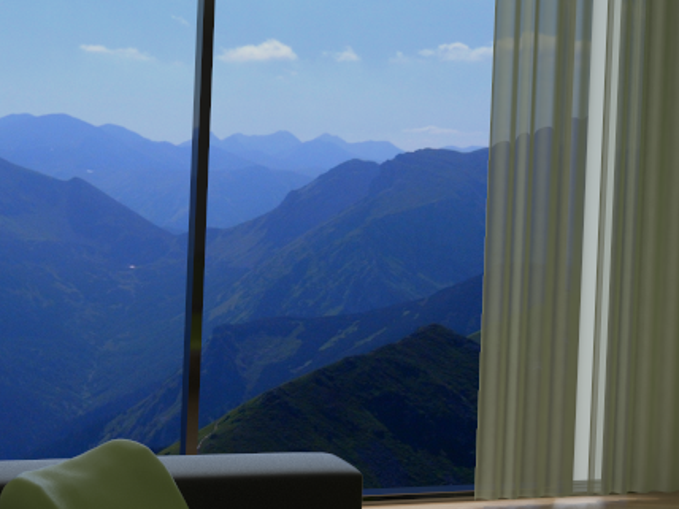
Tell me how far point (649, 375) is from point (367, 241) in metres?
6.01

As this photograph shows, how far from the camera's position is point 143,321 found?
11.4 meters

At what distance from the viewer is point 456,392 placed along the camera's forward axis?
11.6 m

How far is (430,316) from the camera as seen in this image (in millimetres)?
11573

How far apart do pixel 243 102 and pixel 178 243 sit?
1.26 meters

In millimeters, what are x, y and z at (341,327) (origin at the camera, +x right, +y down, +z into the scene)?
(24, 598, 11626)

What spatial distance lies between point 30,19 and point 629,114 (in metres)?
6.59

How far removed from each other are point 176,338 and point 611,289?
638 centimetres

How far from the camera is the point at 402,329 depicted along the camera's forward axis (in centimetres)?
1161

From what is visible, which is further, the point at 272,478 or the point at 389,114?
the point at 389,114

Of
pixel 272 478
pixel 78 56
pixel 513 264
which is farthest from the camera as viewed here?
pixel 78 56

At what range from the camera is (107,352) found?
1138cm

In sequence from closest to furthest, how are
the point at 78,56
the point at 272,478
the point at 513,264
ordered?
1. the point at 272,478
2. the point at 513,264
3. the point at 78,56

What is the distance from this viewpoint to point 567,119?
18.2 ft

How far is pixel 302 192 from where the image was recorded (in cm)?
1157

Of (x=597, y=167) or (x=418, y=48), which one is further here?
(x=418, y=48)

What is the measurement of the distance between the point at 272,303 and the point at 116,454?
349 inches

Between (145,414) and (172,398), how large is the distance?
0.81 feet

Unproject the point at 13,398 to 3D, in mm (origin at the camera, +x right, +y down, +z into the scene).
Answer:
(-2524, 1117, 11172)

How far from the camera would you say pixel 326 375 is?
38.2 ft

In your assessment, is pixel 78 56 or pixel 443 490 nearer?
pixel 443 490

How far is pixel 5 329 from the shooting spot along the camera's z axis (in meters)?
11.1

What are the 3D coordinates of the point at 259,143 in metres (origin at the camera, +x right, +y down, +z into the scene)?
(-0.65, -0.91, 11.53)
